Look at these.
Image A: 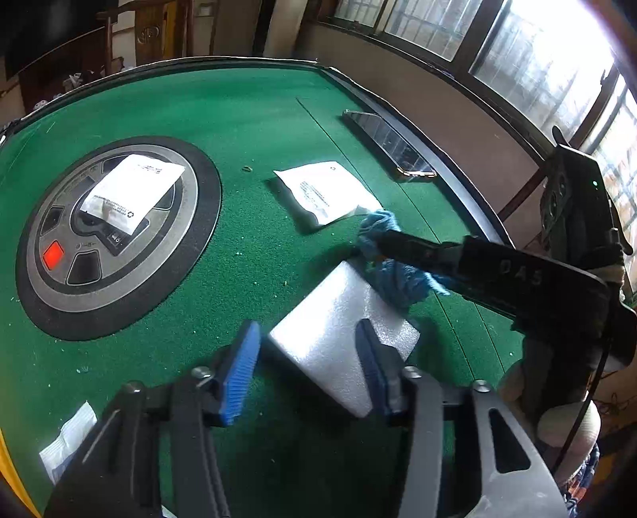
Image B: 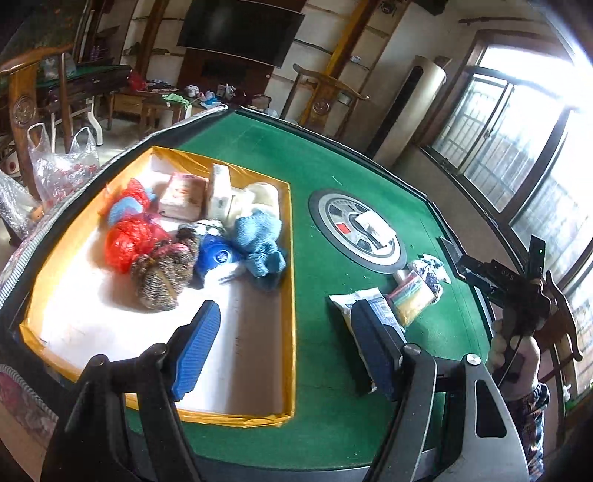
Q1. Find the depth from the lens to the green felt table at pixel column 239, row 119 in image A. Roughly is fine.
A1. It's 266 millimetres away.

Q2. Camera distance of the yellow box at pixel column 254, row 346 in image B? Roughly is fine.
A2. The depth is 189 millimetres.

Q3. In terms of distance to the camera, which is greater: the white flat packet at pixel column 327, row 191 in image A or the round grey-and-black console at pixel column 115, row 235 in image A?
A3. It would be the white flat packet.

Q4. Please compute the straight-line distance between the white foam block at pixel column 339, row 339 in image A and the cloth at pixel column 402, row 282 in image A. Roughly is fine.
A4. It comes to 58 millimetres.

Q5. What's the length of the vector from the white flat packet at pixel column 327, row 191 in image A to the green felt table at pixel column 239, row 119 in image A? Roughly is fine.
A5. About 162 millimetres apart.

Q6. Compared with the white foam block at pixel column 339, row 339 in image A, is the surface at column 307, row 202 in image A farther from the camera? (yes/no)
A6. Yes

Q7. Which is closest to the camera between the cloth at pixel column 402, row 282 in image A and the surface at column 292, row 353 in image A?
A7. It looks like the surface at column 292, row 353 in image A is nearer.

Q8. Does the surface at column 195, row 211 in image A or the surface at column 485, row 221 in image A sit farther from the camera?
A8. The surface at column 485, row 221 in image A is further away.

